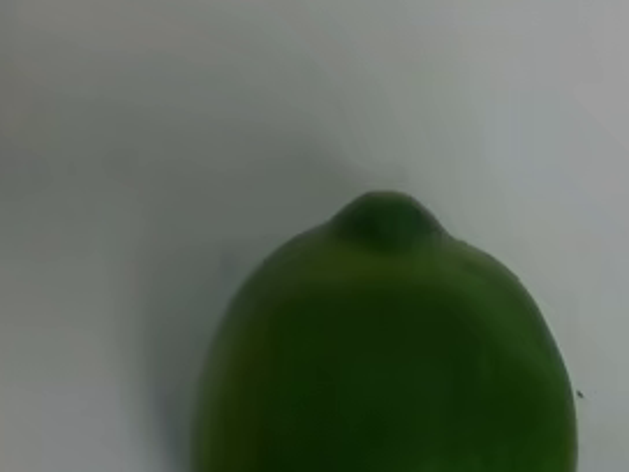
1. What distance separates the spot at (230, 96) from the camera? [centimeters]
approximately 27.0 centimeters
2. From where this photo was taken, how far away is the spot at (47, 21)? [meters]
approximately 0.274 meters
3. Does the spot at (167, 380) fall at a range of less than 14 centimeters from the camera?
no
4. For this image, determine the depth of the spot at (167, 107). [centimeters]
approximately 27.1 centimeters
